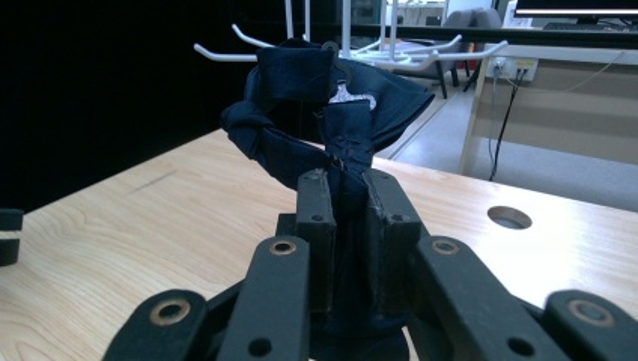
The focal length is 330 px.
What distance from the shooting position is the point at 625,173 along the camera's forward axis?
1.732 m

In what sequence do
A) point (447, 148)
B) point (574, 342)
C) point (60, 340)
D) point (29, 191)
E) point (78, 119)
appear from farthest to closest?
point (447, 148) > point (78, 119) > point (29, 191) > point (60, 340) > point (574, 342)

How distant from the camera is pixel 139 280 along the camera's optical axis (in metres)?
0.325

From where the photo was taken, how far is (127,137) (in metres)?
1.072

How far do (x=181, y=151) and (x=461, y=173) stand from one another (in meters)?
1.372

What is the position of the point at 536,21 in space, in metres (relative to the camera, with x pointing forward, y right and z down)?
(1.572, 1.057, -0.768)

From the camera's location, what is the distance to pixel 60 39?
0.866 meters

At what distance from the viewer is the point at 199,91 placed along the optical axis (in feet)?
4.176

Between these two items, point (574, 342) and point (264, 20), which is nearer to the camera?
point (574, 342)

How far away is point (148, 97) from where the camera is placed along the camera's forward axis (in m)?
1.104

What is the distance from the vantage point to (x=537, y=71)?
1208 mm

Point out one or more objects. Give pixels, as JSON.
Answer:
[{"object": "dark blue cloth", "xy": [301, 113]}]

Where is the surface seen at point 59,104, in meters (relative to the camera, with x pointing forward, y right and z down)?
(0.894, -0.713, -0.208)

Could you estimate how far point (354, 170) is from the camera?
102 mm

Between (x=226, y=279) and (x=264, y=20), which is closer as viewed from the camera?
(x=226, y=279)

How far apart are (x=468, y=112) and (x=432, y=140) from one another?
726mm

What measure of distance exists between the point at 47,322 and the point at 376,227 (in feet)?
1.126

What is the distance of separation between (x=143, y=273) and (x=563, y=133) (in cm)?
150.3
